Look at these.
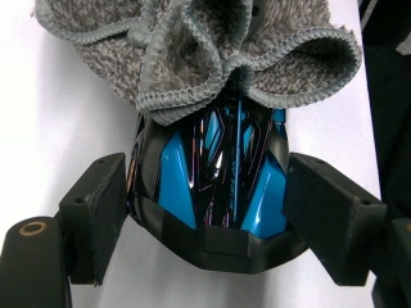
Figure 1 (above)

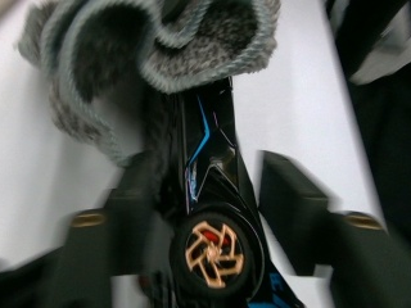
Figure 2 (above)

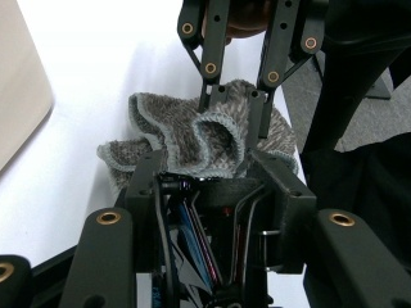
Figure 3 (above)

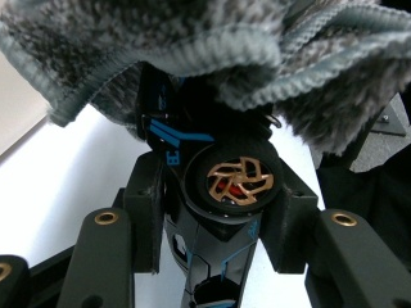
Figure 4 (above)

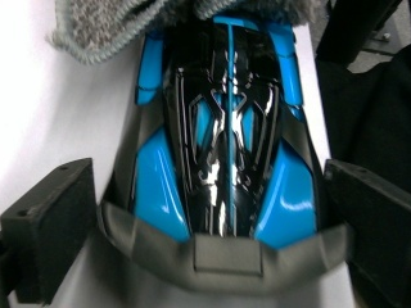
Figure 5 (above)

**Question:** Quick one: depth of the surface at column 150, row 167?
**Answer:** 0.073 m.

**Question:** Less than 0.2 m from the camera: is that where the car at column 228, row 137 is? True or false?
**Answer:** True.

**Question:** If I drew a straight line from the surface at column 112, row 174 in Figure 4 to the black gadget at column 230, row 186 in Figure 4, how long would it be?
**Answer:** 0.162 m.

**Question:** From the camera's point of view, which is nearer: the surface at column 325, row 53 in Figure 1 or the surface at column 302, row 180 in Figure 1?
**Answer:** The surface at column 302, row 180 in Figure 1.

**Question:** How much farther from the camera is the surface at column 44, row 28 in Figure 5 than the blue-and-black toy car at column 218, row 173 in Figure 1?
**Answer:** 0.042 m.

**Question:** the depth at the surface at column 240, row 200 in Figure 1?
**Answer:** 0.090 m.

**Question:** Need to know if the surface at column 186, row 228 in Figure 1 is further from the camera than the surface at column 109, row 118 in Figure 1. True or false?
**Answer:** False.

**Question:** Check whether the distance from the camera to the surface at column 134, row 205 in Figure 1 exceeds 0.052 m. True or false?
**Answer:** True.

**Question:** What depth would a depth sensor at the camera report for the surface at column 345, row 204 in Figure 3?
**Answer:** 0.333 m.

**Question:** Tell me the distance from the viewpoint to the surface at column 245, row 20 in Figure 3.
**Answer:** 0.158 m.

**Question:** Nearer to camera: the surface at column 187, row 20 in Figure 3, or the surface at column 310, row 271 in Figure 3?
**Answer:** The surface at column 310, row 271 in Figure 3.

